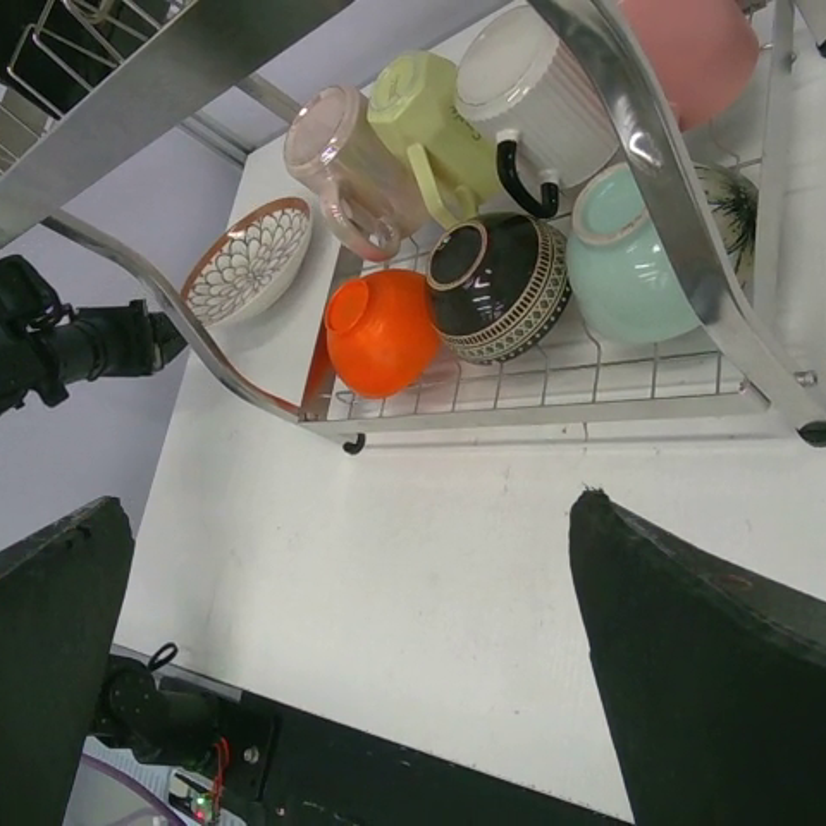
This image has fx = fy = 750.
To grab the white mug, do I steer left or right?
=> It's right for the white mug.
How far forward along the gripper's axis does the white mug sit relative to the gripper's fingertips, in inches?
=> 14.5 inches forward.
